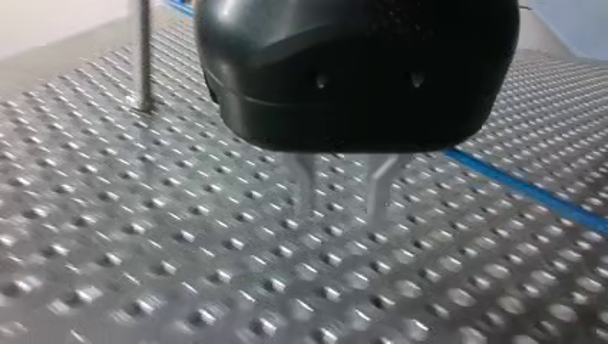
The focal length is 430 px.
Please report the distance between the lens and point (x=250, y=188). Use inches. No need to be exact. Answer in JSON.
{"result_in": 8}
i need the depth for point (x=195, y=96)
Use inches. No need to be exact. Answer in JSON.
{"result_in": 12}
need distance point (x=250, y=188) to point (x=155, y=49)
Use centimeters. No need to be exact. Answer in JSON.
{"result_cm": 26}
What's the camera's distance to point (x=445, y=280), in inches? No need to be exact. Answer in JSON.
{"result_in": 7}
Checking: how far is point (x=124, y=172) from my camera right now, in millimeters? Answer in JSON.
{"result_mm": 212}
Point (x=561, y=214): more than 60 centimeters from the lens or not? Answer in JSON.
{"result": false}
